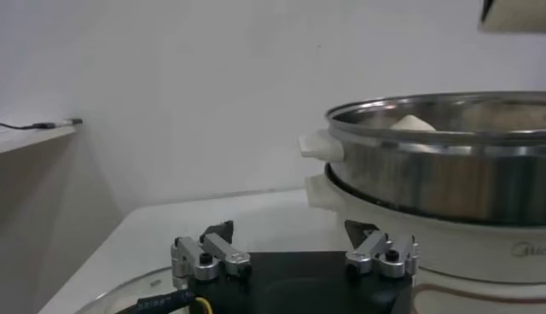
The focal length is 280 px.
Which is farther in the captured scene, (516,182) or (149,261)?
(149,261)

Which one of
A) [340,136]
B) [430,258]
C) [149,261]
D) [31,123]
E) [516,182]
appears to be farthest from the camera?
[31,123]

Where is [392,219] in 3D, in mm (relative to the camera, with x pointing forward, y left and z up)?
(253, -106, -54)

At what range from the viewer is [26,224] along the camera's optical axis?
0.68 m

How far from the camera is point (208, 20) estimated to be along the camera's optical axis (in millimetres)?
581

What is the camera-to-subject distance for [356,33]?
0.60 metres

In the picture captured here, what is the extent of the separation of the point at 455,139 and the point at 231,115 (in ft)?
1.64

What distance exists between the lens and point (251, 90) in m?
0.62

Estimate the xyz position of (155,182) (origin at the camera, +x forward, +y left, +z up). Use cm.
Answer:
(67.2, 28.9, -5.4)

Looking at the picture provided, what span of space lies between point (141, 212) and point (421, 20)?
752 mm

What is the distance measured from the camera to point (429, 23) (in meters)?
0.60

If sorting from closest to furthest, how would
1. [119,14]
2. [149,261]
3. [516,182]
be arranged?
[516,182] → [149,261] → [119,14]

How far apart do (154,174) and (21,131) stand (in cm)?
25.6

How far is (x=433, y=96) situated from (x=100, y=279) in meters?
0.58

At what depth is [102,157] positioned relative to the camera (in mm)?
648

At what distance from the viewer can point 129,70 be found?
1.967ft

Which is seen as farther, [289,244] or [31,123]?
[31,123]

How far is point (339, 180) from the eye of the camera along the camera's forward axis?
31.1 cm

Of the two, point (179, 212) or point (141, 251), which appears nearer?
point (141, 251)

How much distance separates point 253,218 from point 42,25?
585 millimetres

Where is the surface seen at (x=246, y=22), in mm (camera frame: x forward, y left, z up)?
(586, 62, 287)

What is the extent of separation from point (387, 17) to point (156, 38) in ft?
1.62

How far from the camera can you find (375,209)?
0.26 m
